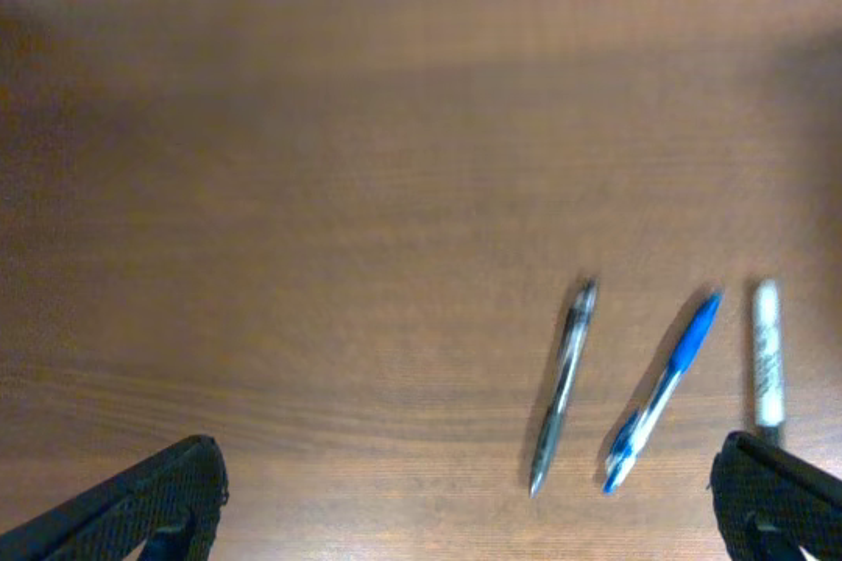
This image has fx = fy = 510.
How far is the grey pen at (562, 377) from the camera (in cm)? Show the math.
Real size: about 14.2 cm
Edge pixels: (531, 496), (588, 280)
Size in pixels = sqrt((588 - 531)^2 + (496 - 280)^2) = 223 px
Distance = focal length * real size / size in pixels = 510 * 14.2 / 223 = 32.5 cm
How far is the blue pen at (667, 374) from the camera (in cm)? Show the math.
Real size: about 14.0 cm
Edge pixels: (603, 488), (714, 293)
Size in pixels = sqrt((714 - 603)^2 + (488 - 293)^2) = 224 px
Distance = focal length * real size / size in pixels = 510 * 14.0 / 224 = 31.9 cm
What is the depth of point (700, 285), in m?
0.322
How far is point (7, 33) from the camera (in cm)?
39.9
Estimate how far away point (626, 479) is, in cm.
31.7
